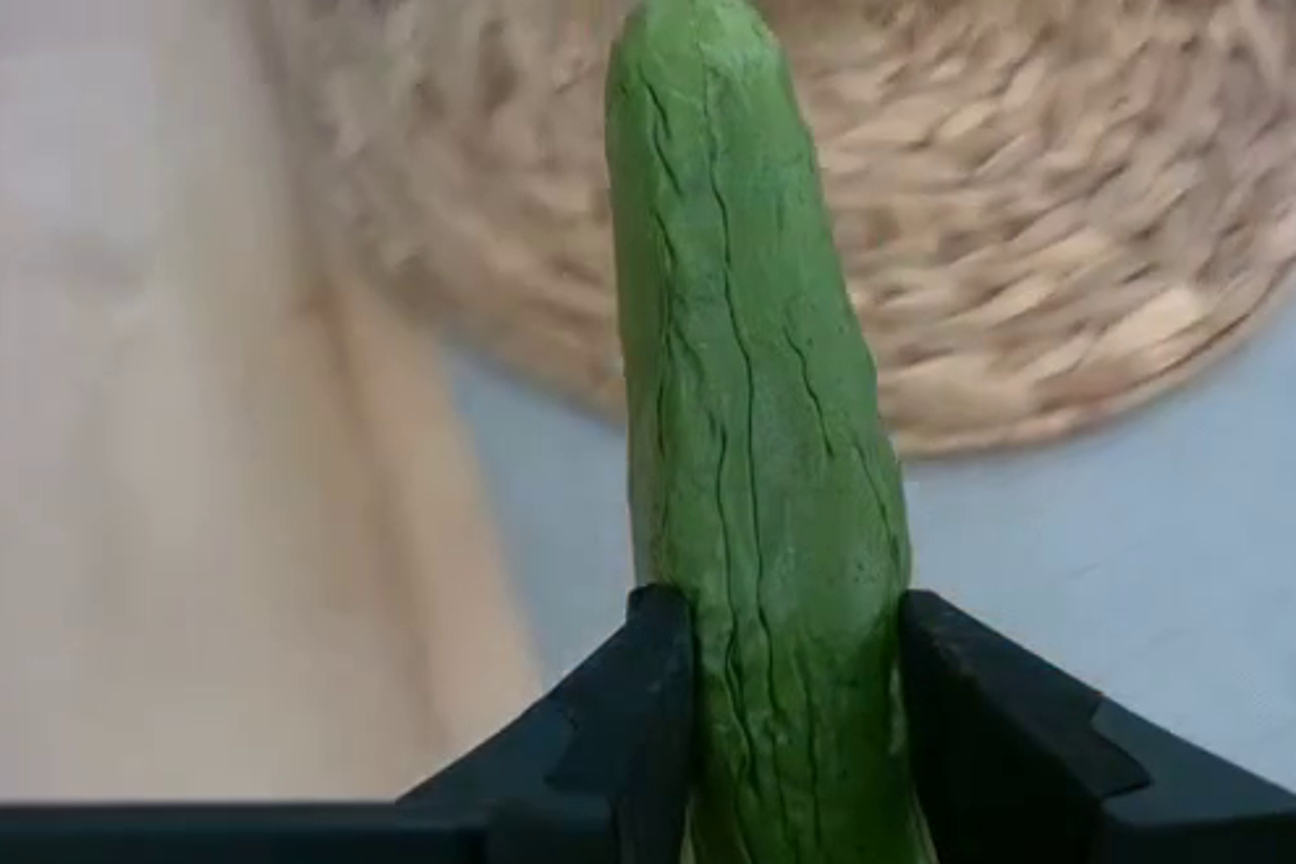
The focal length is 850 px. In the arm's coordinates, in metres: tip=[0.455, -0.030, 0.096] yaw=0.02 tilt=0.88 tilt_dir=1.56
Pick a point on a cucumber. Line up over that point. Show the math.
Cucumber: at (768, 501)
Spot straight below the gripper: (807, 620)
Gap right in the image ≈ -0.006 m
Gap up in the image ≈ 0.011 m
Image right, in the arm's axes = (cos(yaw), sin(yaw)) = (cos(0.02), sin(0.02)) = (1.000, 0.020)
Image up, in the arm's axes = (-sin(yaw), cos(yaw)) = (-0.020, 1.000)
Move = gap right * image right + gap up * image up = -0.006 * (1.000, 0.020) + 0.011 * (-0.020, 1.000) = (-0.006, 0.011) m
Goal = tip + move = (0.455, -0.030) + (-0.006, 0.011) = (0.449, -0.019) m
Distance to move = sqrt((-0.006)^2 + 0.011^2) = 0.013 m
Lined up before moving (within 0.02 m)? 0.013 < 0.02, so yes
